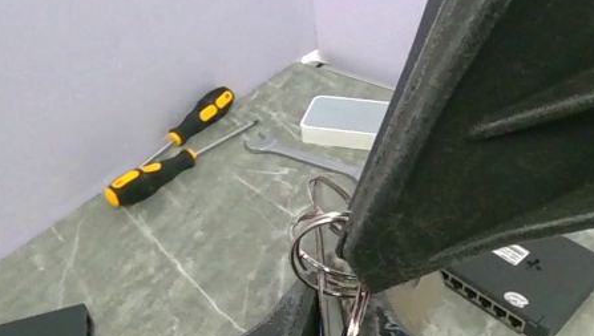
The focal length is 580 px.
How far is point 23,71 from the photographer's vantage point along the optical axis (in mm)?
532

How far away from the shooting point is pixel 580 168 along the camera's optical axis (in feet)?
0.314

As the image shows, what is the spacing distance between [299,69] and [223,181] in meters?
0.246

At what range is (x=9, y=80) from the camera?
0.526m

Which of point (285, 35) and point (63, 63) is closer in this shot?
point (63, 63)

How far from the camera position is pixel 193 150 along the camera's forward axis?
2.196ft

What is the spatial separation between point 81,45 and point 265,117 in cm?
22.4

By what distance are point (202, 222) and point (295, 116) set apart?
0.201 meters

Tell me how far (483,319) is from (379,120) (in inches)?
10.95

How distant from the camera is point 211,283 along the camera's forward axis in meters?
0.509

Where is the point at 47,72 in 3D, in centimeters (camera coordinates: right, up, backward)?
(-22.0, 8.4, -54.9)

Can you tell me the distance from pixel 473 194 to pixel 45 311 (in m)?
0.485

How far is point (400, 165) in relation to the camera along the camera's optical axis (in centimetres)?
9.7

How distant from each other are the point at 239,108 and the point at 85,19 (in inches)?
8.62

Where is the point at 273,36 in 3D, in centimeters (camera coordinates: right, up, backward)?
(-2.7, 17.0, -77.7)

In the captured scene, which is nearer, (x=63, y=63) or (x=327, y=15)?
(x=63, y=63)

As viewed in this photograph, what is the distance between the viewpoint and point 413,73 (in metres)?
0.099

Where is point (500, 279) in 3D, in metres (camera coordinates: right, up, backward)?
(0.167, -0.091, -0.449)

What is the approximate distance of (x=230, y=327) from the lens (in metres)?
0.470

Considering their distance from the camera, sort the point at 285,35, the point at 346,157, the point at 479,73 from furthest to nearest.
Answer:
the point at 285,35 → the point at 346,157 → the point at 479,73

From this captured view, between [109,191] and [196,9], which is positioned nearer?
[109,191]

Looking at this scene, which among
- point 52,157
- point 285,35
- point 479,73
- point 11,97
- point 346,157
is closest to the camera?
point 479,73

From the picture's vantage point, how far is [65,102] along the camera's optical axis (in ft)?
1.884
